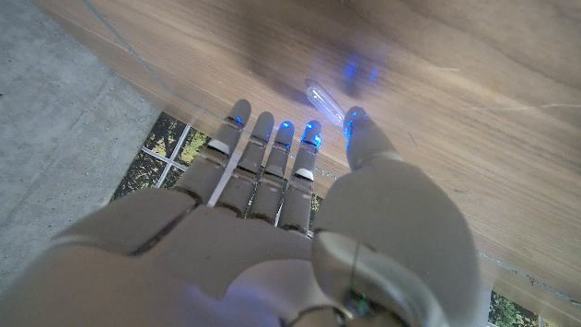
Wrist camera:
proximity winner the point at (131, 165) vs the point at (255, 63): The point at (255, 63).
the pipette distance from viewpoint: 16.4 cm.
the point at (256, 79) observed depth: 20.2 cm.
